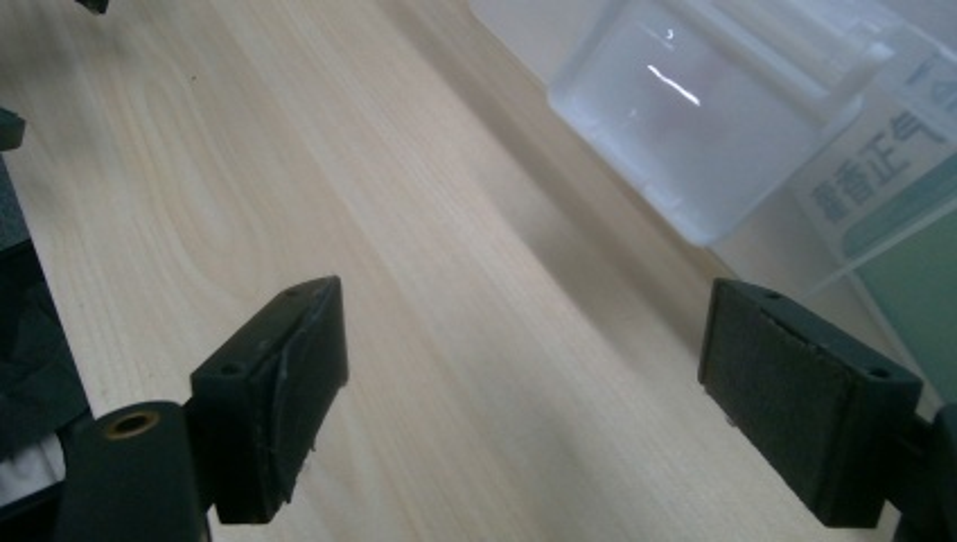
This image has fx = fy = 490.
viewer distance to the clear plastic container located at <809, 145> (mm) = 107
